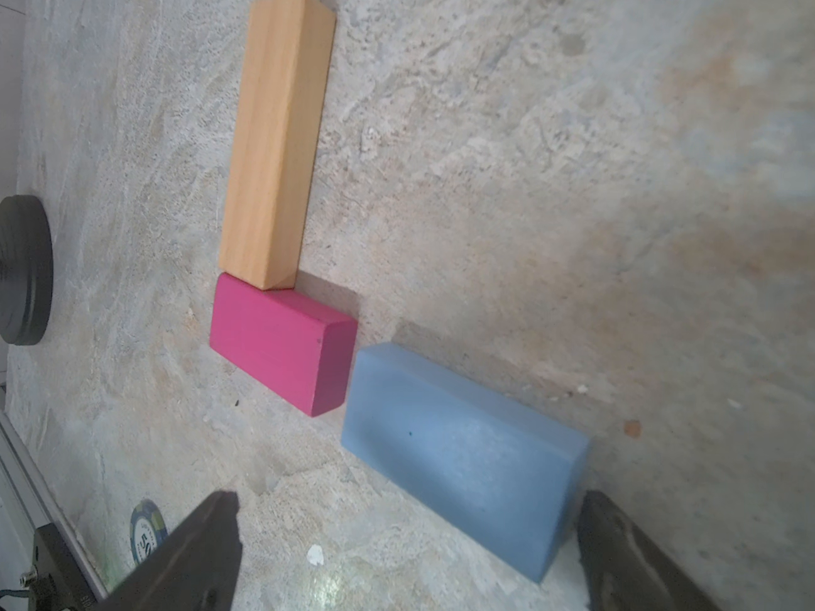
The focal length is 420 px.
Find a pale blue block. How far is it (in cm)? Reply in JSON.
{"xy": [482, 458], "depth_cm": 9.5}
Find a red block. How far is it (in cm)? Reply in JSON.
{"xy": [286, 337], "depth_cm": 13.7}
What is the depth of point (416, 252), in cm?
12.5
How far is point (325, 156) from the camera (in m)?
0.148
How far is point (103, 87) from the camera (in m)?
0.269
